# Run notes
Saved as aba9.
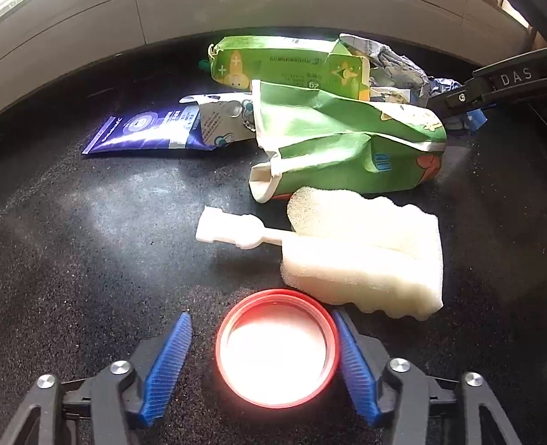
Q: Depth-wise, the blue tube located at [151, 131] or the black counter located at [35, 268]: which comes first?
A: the black counter
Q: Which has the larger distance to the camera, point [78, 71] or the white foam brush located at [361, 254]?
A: point [78, 71]
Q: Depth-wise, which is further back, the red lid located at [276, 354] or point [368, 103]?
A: point [368, 103]
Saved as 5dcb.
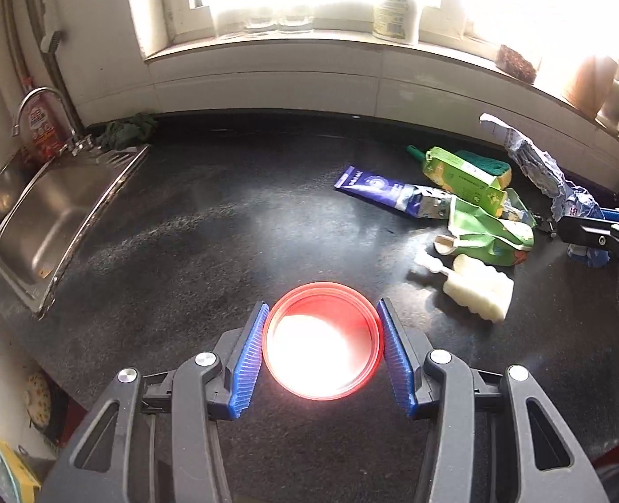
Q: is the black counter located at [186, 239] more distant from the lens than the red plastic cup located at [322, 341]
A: yes
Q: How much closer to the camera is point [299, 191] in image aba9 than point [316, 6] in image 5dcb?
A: 0.202 metres
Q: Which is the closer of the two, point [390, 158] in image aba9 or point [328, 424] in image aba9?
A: point [328, 424] in image aba9
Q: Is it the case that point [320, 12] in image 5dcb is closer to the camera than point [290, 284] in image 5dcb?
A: no
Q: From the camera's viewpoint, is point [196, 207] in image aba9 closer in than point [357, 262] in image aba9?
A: no
